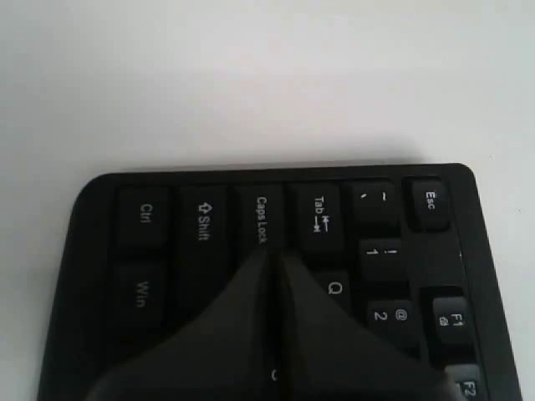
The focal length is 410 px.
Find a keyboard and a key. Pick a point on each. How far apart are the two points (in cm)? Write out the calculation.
Keyboard: pixel (390, 240), depth ~ 13.4 cm
Key: pixel (144, 206), depth ~ 13.4 cm
Gap in the image plane ~ 8.0 cm
Depth gap = 13.4 - 13.4 = 0.0 cm
Distance = sqrt(gap in the image plane**2 + depth gap**2) = sqrt(8.0**2 + 0.0**2) = 8.0 cm
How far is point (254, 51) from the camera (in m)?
0.175
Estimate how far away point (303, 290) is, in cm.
8.9
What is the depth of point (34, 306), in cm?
13.5
